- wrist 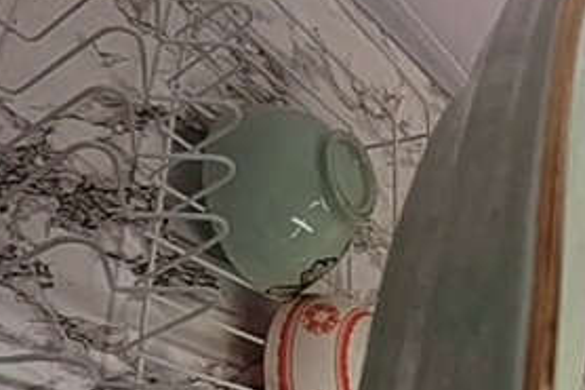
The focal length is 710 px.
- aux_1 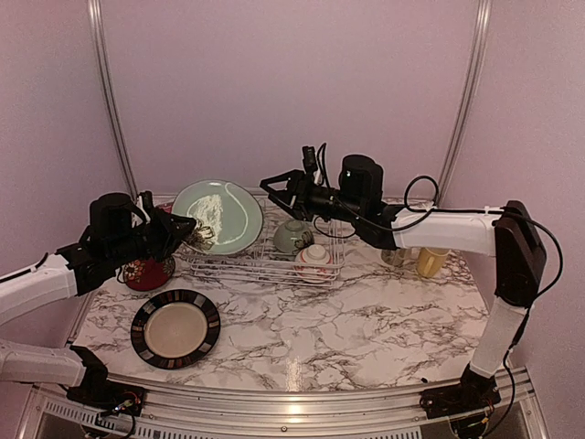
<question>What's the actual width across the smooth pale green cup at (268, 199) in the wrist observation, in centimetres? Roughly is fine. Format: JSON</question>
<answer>{"answer_cm": 10}</answer>
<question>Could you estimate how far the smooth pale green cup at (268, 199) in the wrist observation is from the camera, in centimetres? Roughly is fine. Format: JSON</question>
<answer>{"answer_cm": 38}</answer>
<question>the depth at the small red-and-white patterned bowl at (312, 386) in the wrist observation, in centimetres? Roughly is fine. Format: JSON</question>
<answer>{"answer_cm": 37}</answer>
